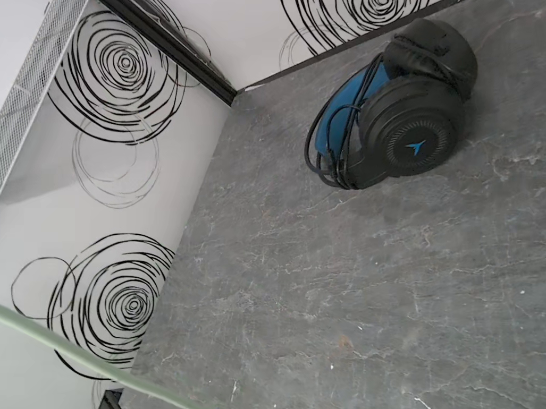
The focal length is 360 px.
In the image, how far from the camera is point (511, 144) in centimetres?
38.1

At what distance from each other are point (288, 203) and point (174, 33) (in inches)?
20.06

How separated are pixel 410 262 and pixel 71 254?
644 millimetres

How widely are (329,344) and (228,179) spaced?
16.41 inches

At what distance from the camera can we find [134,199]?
785 mm

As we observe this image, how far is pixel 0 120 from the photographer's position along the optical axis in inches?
23.60

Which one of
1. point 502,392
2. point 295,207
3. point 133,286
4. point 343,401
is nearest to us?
point 502,392

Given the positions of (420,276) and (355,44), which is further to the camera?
(355,44)

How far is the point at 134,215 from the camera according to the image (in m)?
0.784

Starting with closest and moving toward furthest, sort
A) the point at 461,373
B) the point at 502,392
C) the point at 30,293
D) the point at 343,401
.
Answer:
1. the point at 502,392
2. the point at 461,373
3. the point at 343,401
4. the point at 30,293

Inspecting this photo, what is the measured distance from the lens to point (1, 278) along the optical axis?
61.5cm

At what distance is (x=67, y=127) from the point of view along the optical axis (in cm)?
69.9

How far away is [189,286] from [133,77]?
45.6cm

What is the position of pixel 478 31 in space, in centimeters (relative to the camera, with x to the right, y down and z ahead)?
(23.8, -18.8, 46.9)

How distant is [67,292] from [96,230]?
0.134 meters

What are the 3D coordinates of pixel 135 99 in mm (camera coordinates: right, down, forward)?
(-314, -220, 792)

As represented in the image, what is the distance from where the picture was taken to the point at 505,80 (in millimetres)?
416

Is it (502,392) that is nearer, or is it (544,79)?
(502,392)

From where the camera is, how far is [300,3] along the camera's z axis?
2.170 feet

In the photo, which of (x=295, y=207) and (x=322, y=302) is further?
(x=295, y=207)

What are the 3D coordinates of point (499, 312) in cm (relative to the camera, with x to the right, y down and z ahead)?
(19.1, 8.8, 32.2)

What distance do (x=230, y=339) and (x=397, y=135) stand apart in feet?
1.172

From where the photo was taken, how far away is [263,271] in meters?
0.548
